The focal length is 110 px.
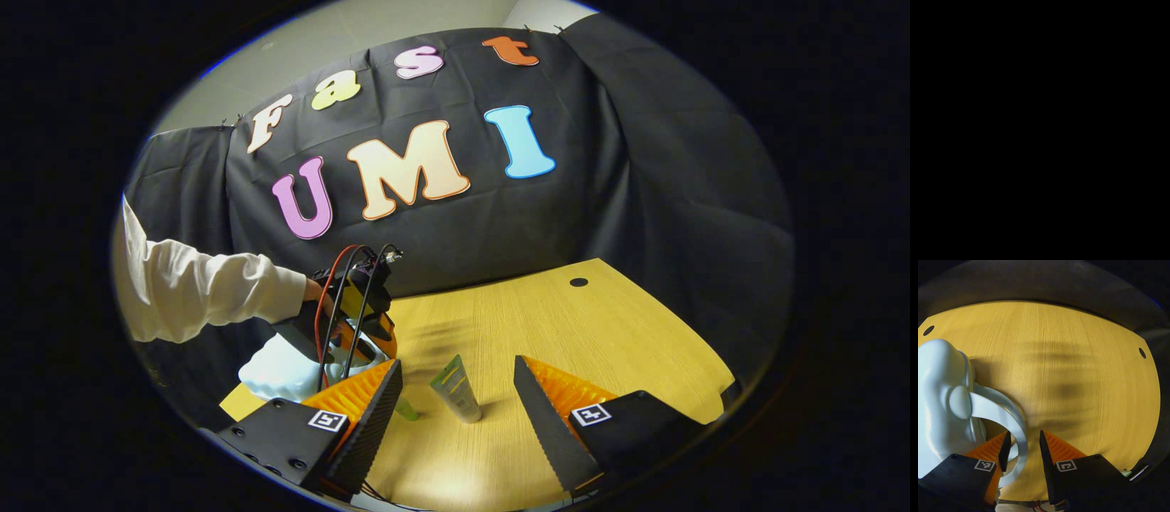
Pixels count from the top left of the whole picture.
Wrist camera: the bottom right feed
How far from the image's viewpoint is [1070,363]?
240 millimetres

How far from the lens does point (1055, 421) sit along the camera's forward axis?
0.690ft

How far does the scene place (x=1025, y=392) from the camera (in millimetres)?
211

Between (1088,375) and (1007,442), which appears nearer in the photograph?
(1007,442)

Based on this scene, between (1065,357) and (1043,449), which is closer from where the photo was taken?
(1043,449)

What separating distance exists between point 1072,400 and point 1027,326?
225 millimetres

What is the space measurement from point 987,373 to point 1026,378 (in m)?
0.079

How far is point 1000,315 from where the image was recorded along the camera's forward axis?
0.798 ft

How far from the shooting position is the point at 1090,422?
0.223 metres

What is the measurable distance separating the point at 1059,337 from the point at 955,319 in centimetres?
35.3

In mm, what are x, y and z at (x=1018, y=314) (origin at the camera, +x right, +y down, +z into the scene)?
(-63, -232, 251)

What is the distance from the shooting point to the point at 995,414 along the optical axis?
104 millimetres

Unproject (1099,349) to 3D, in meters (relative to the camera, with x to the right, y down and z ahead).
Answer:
(0.155, -0.113, 0.267)

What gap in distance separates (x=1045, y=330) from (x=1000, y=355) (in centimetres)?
13.4

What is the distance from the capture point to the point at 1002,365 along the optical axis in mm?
213

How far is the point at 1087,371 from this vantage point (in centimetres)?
24.4

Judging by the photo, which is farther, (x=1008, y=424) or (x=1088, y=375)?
(x=1088, y=375)
